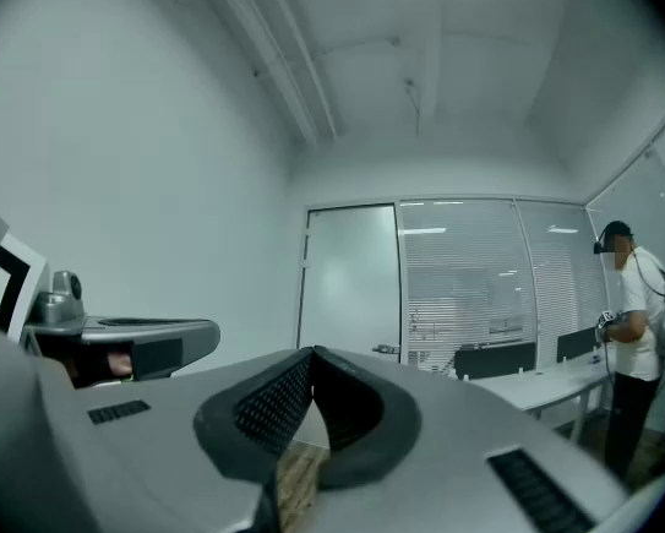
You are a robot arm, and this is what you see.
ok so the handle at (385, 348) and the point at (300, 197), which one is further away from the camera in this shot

I think the point at (300, 197).

